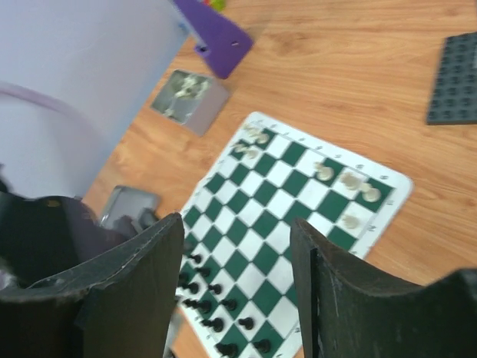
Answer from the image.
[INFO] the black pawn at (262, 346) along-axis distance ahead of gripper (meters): 0.021
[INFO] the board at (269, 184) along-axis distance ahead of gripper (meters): 0.243
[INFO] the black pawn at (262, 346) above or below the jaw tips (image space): below
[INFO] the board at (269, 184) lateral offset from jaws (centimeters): right 3.7
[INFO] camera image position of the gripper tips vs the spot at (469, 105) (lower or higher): lower
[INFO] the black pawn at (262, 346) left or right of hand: right
